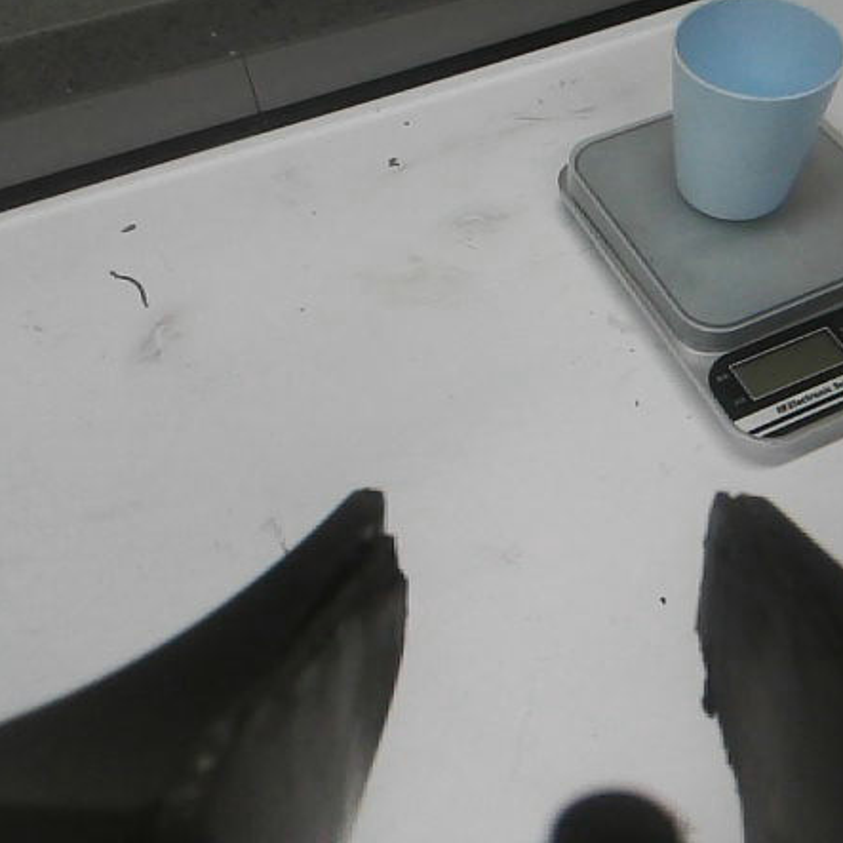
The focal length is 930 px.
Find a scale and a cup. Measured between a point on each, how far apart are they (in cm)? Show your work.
Scale: at (815, 318), depth: about 43.7 cm
Cup: at (756, 58), depth: about 44.3 cm
Difference in the image plane: about 12.6 cm
Depth difference = 44.3 - 43.7 = 0.6 cm
Straight-line distance = sqrt(difference in the image plane^2 + depth difference^2) = sqrt(12.6^2 + 0.6^2) = 12.6 cm
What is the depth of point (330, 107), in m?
0.57
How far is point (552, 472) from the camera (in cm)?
41.3
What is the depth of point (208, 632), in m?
0.08
